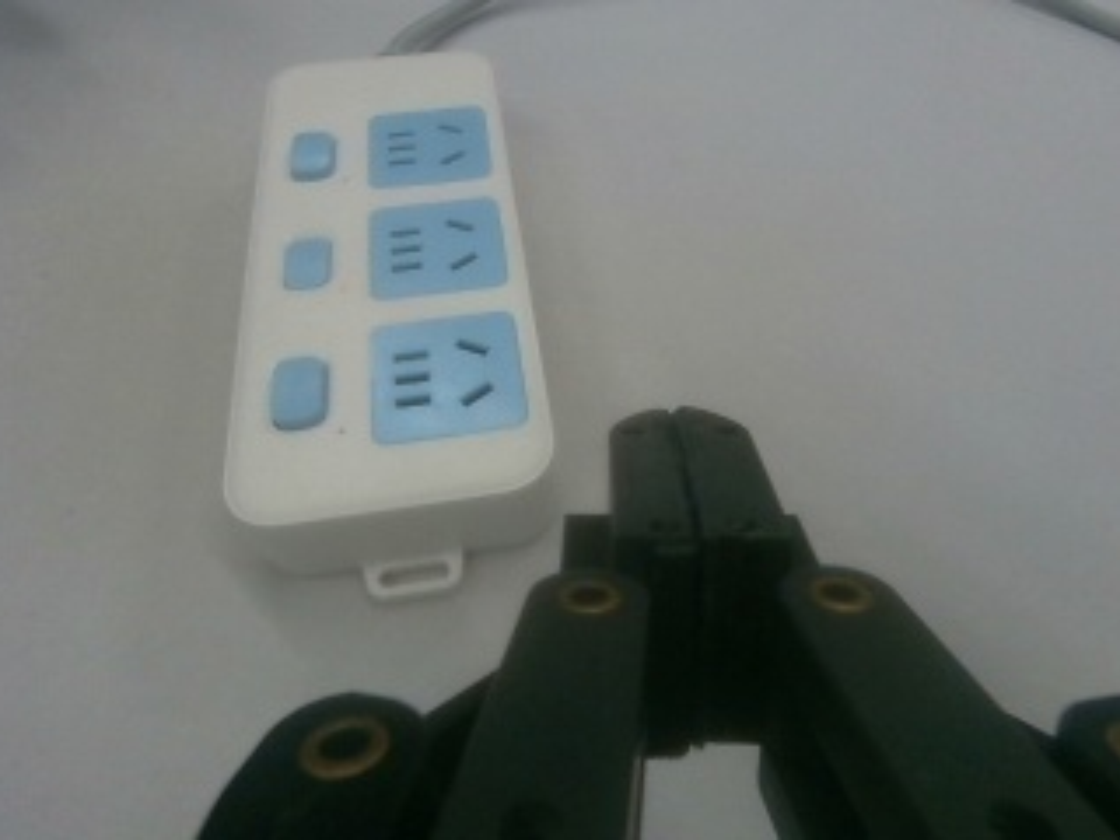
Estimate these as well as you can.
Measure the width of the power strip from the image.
7.1 centimetres
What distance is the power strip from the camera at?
18.6 centimetres
